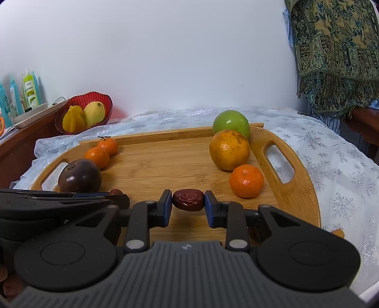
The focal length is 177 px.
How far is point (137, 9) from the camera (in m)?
0.467
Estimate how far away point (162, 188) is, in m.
0.210
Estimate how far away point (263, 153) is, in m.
0.234
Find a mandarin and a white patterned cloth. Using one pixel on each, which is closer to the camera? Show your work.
Mandarin: at (246, 181), depth ≈ 16.8 cm
White patterned cloth: at (331, 154), depth ≈ 23.7 cm
Comparison: 16.8 < 23.7
Closer to the camera: mandarin
